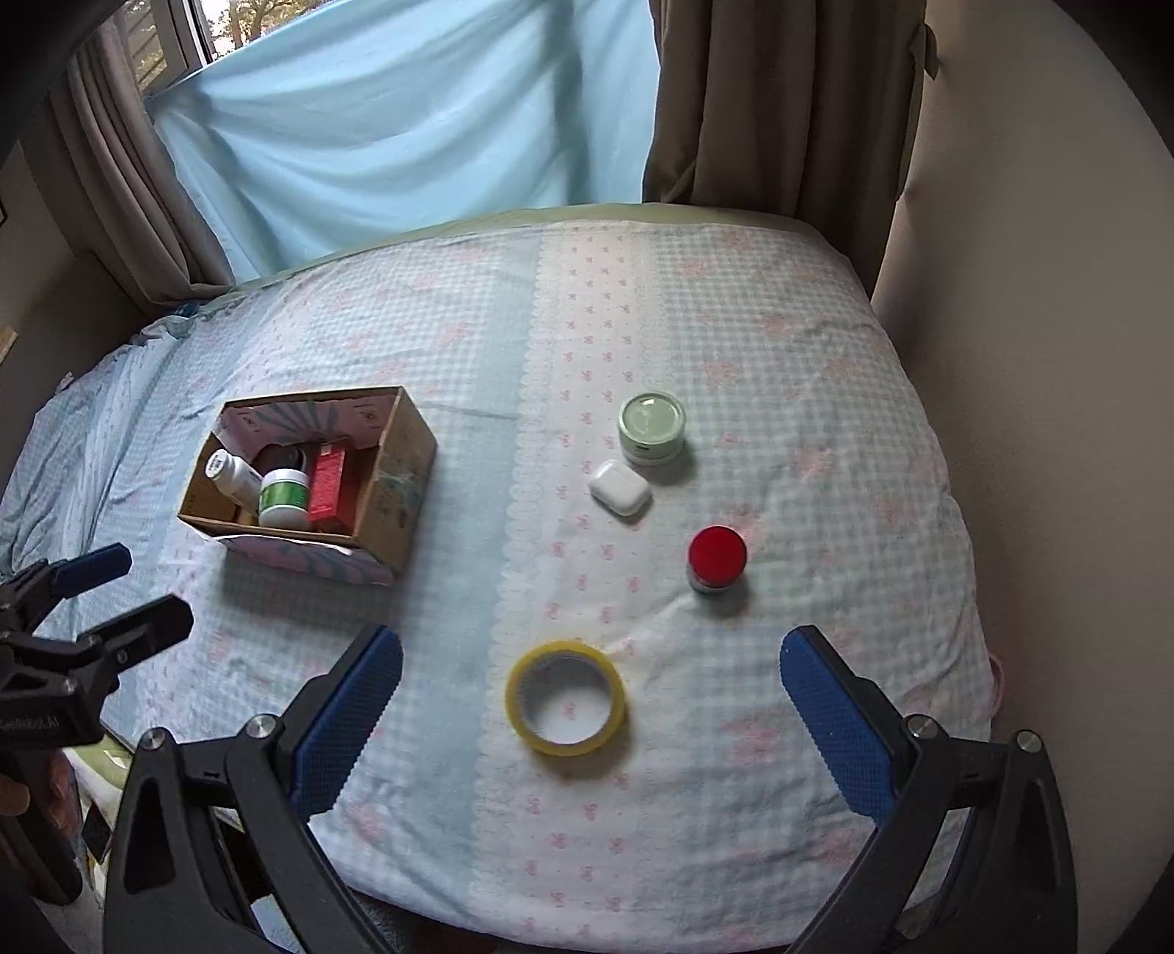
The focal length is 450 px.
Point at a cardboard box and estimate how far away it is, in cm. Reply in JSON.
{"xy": [365, 555], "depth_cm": 36.5}
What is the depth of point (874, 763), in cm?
6.2
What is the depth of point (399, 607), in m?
0.418
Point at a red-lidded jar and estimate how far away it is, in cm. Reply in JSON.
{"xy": [715, 568], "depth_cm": 36.9}
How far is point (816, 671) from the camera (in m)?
0.091
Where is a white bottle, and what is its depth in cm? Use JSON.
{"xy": [230, 472], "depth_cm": 40.2}
